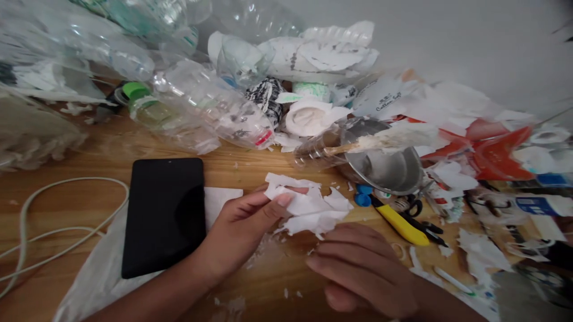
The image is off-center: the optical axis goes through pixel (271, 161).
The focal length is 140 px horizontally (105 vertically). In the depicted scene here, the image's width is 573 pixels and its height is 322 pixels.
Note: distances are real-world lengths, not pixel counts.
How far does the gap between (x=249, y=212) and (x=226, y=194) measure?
0.204ft

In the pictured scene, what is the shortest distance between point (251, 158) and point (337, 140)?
14.4cm

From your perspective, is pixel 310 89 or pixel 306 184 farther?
pixel 310 89

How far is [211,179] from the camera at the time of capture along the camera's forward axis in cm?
20.8

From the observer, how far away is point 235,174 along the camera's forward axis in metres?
0.221

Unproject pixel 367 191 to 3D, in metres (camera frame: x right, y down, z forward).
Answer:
(0.192, 0.081, 0.284)

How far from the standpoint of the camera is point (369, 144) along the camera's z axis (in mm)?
167

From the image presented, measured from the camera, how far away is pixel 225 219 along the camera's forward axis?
0.143 metres

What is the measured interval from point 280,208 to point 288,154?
0.473 feet

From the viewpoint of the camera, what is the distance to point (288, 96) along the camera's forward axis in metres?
0.211

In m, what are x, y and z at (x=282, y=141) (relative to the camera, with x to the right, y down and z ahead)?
(0.019, -0.044, 0.241)

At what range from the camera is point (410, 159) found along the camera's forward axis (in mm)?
290

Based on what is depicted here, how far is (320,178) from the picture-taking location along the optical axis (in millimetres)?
267

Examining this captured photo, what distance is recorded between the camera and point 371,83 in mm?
299

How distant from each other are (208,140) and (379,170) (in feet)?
1.156

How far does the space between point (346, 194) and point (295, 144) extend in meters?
0.163

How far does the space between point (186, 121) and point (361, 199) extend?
1.089 ft

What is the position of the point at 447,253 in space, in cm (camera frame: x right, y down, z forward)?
(37.2, 26.0, 30.0)

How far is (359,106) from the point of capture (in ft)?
1.040
